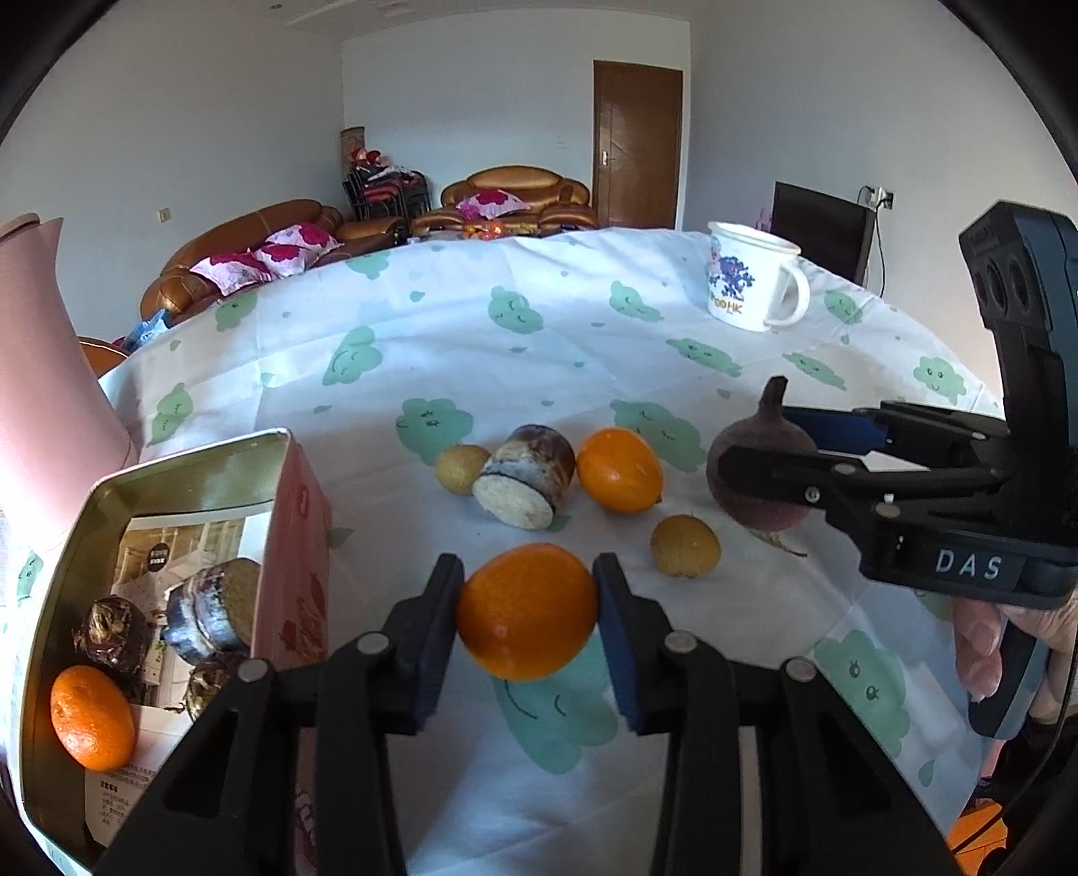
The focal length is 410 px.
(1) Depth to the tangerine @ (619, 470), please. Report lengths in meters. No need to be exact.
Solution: 0.17 meters.
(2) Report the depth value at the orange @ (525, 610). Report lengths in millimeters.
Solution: 95 millimeters.
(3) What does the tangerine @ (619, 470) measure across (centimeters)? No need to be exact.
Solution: 3 centimeters.
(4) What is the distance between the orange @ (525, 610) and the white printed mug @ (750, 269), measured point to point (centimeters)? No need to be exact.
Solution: 37 centimeters.
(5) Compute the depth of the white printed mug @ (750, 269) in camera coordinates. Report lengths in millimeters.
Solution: 313 millimeters.
